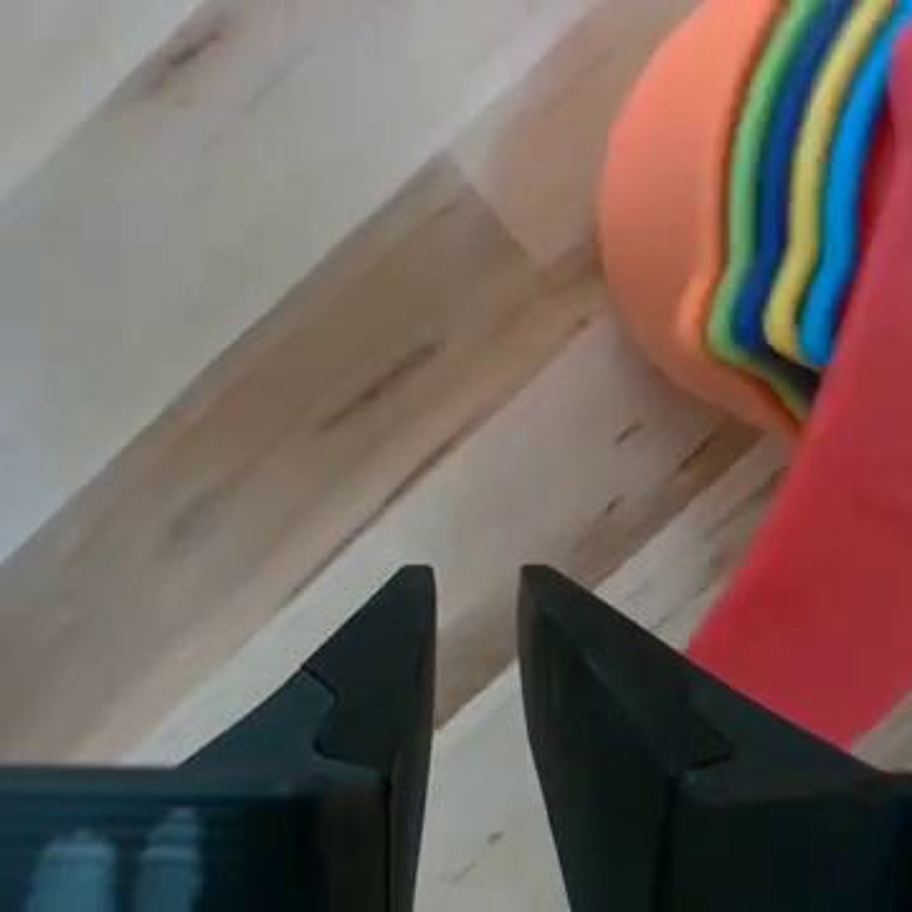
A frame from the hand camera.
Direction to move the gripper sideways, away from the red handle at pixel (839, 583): left.
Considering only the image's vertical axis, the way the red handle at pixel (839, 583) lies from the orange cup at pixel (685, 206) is down.
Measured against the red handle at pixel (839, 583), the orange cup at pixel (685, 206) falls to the left in the image.
